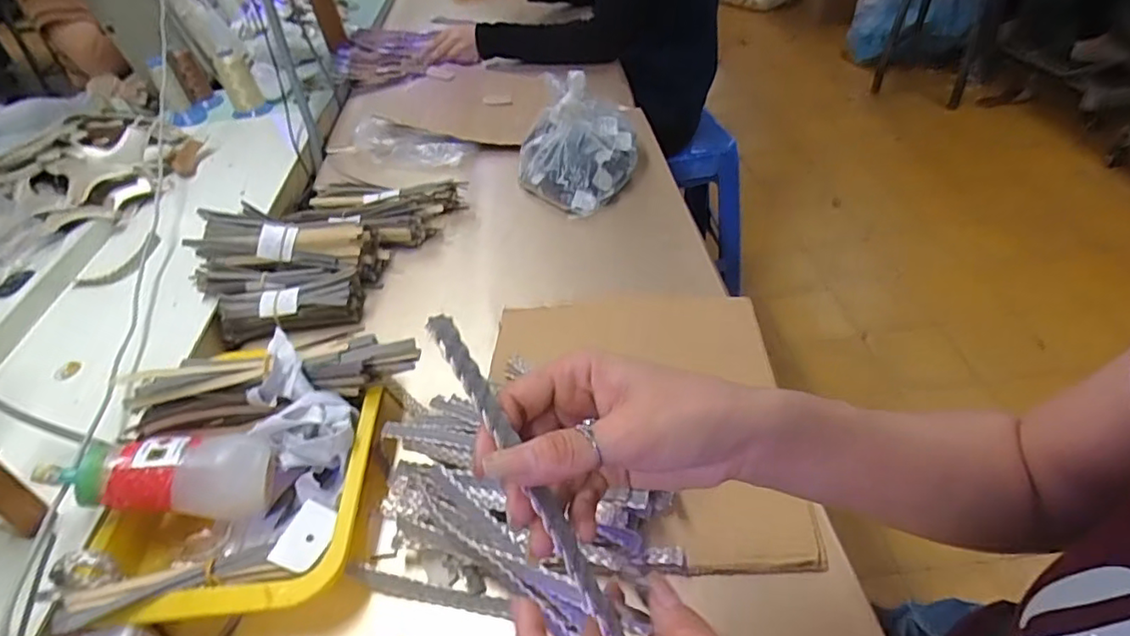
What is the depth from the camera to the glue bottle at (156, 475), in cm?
47.4
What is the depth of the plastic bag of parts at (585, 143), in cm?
83.8
